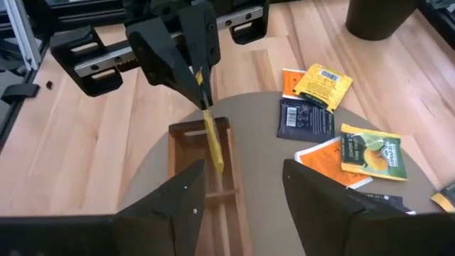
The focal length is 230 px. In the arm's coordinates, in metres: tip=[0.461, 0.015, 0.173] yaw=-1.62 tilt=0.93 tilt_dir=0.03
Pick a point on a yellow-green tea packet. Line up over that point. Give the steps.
Yellow-green tea packet: at (372, 157)
Where the gripper would land: (249, 222)
Error right in the picture: about 0.155 m
Error up in the picture: about 0.080 m
Picture right, in the arm's axes = (cos(yaw), sin(yaw)) = (cos(-1.62), sin(-1.62)) = (-0.049, -0.999)
Picture up, in the arm's axes = (-sin(yaw), cos(yaw)) = (0.999, -0.049)
Move = error right * picture right + error up * picture up = 0.155 * (-0.049, -0.999) + 0.080 * (0.999, -0.049) = (0.072, -0.159) m
Target = tip + move = (0.461, 0.015) + (0.072, -0.159) = (0.533, -0.144) m
Length of the move = sqrt(0.072^2 + (-0.159)^2) = 0.175 m
Lined up already (within 0.02 m)? 0.175 >= 0.02, so no
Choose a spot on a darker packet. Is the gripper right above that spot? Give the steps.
Darker packet: at (307, 123)
Where the gripper would land: (249, 222)
Error right in the picture: about 0.085 m
Error up in the picture: about 0.134 m
Picture right, in the arm's axes = (cos(yaw), sin(yaw)) = (cos(-1.62), sin(-1.62)) = (-0.049, -0.999)
Picture up, in the arm's axes = (-sin(yaw), cos(yaw)) = (0.999, -0.049)
Move = error right * picture right + error up * picture up = 0.085 * (-0.049, -0.999) + 0.134 * (0.999, -0.049) = (0.130, -0.091) m
Target = tip + move = (0.461, 0.015) + (0.130, -0.091) = (0.591, -0.076) m
Length of the move = sqrt(0.130^2 + (-0.091)^2) = 0.159 m
Lined up (within 0.02 m)? 0.159 >= 0.02, so no
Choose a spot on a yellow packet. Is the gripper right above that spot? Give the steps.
Yellow packet: at (323, 85)
Where the gripper would land: (249, 222)
Error right in the picture: about 0.119 m
Error up in the picture: about 0.195 m
Picture right, in the arm's axes = (cos(yaw), sin(yaw)) = (cos(-1.62), sin(-1.62)) = (-0.049, -0.999)
Picture up, in the arm's axes = (-sin(yaw), cos(yaw)) = (0.999, -0.049)
Move = error right * picture right + error up * picture up = 0.119 * (-0.049, -0.999) + 0.195 * (0.999, -0.049) = (0.189, -0.128) m
Target = tip + move = (0.461, 0.015) + (0.189, -0.128) = (0.650, -0.113) m
Length of the move = sqrt(0.189^2 + (-0.128)^2) = 0.228 m
Lined up (within 0.02 m)? 0.228 >= 0.02, so no
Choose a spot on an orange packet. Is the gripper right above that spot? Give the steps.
Orange packet: at (293, 75)
Where the gripper would land: (249, 222)
Error right in the picture: about 0.080 m
Error up in the picture: about 0.225 m
Picture right, in the arm's axes = (cos(yaw), sin(yaw)) = (cos(-1.62), sin(-1.62)) = (-0.049, -0.999)
Picture up, in the arm's axes = (-sin(yaw), cos(yaw)) = (0.999, -0.049)
Move = error right * picture right + error up * picture up = 0.080 * (-0.049, -0.999) + 0.225 * (0.999, -0.049) = (0.221, -0.091) m
Target = tip + move = (0.461, 0.015) + (0.221, -0.091) = (0.682, -0.076) m
Length of the move = sqrt(0.221^2 + (-0.091)^2) = 0.239 m
Lined up (within 0.02 m)? 0.239 >= 0.02, so no
